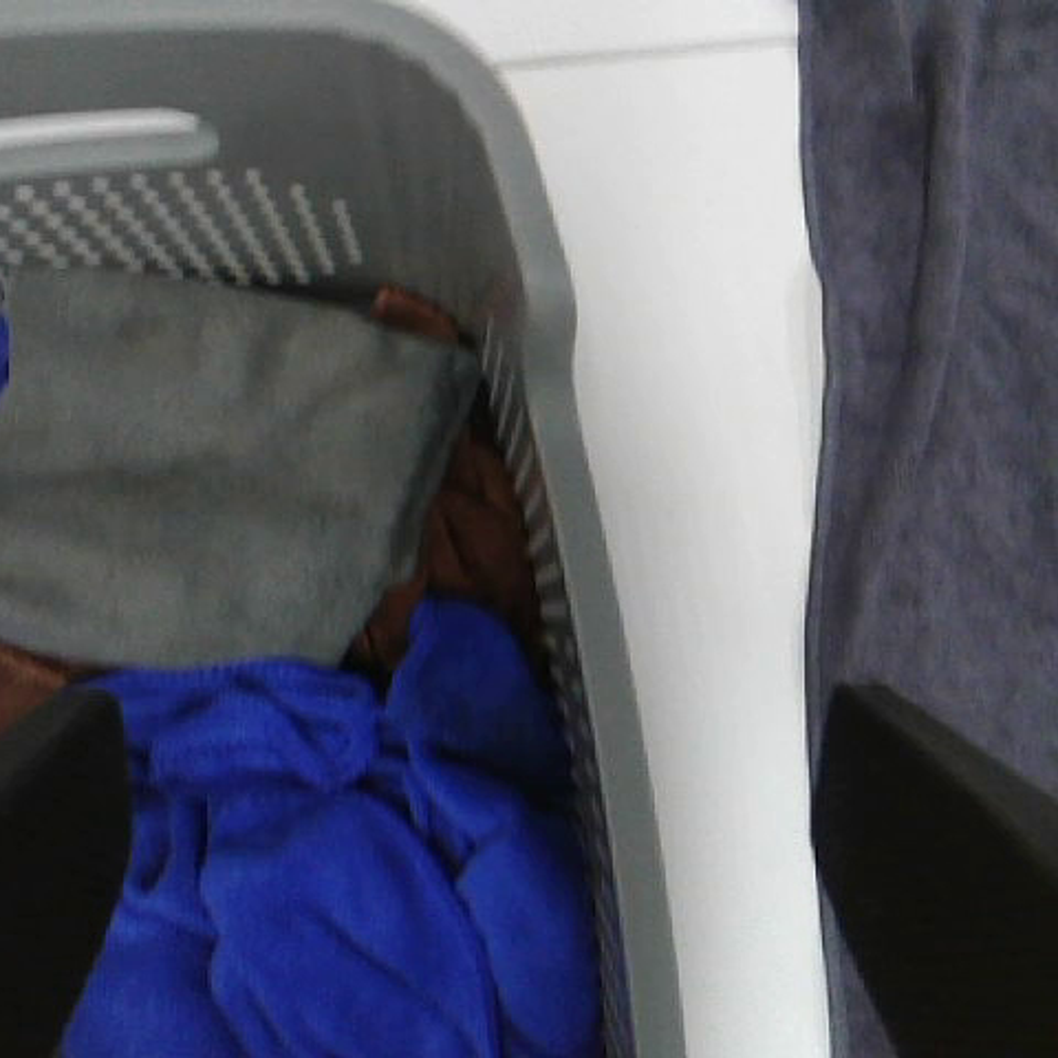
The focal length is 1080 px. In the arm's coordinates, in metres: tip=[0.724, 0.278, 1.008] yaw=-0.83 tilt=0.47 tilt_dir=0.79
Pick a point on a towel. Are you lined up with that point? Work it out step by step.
Towel: at (1008, 373)
Where the gripper would land: (472, 655)
Gap right in the image ~ 0.199 m
Gap up in the image ~ 0.104 m
Image right, in the arm's axes = (cos(yaw), sin(yaw)) = (cos(-0.83), sin(-0.83)) = (0.675, -0.738)
Image up, in the arm's axes = (-sin(yaw), cos(yaw)) = (0.738, 0.675)
Move = gap right * image right + gap up * image up = 0.199 * (0.675, -0.738) + 0.104 * (0.738, 0.675) = (0.211, -0.077) m
Goal = tip + move = (0.724, 0.278) + (0.211, -0.077) = (0.935, 0.201) m
Distance to move = sqrt(0.211**2 + (-0.077)**2) = 0.225 m
Lined up (within 0.02 m)? 0.225 >= 0.02, so no
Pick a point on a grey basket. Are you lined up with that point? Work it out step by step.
Grey basket: at (543, 441)
Where the gripper would land: (472, 655)
Gap right in the image ~ 0.015 m
Gap up in the image ~ 0.053 m
Image right, in the arm's axes = (cos(yaw), sin(yaw)) = (cos(-0.83), sin(-0.83)) = (0.675, -0.738)
Image up, in the arm's axes = (-sin(yaw), cos(yaw)) = (0.738, 0.675)
Move = gap right * image right + gap up * image up = 0.015 * (0.675, -0.738) + 0.053 * (0.738, 0.675) = (0.049, 0.025) m
Goal = tip + move = (0.724, 0.278) + (0.049, 0.025) = (0.773, 0.303) m
Distance to move = sqrt(0.049**2 + 0.025**2) = 0.055 m
Lined up (within 0.02 m)? 0.055 >= 0.02, so no
